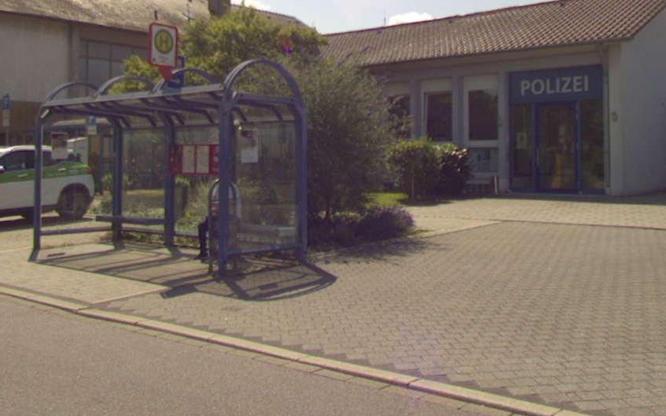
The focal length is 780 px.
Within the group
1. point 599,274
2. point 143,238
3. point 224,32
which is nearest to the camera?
point 599,274

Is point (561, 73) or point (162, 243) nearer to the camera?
point (162, 243)

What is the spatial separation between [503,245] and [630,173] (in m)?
11.0

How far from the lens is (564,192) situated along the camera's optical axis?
21.6 meters

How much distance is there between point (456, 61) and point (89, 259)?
15.6 metres

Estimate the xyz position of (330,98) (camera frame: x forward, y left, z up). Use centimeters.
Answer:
(1251, 4, 172)

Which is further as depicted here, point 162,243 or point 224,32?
point 224,32

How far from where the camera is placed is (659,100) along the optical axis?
23.0 meters

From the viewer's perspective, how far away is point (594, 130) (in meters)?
25.3

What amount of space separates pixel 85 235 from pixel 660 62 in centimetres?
1736

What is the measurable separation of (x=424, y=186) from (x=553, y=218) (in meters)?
5.47

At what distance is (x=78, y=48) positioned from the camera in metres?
33.9

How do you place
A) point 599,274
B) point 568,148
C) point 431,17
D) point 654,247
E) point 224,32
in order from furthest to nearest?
point 431,17 → point 568,148 → point 224,32 → point 654,247 → point 599,274

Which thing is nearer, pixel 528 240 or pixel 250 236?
pixel 250 236

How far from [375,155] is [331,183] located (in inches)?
39.5

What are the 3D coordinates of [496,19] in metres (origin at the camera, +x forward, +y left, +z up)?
(26.12, -5.50, 6.19)

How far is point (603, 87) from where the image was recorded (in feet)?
70.2

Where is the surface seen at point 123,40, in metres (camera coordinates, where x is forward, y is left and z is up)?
(36.18, 9.94, 7.73)

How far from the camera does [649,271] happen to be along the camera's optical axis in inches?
369

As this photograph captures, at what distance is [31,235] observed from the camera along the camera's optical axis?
14173mm

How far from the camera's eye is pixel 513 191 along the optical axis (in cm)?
2239

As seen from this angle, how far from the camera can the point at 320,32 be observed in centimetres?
2276

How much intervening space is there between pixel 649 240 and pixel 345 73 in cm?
525
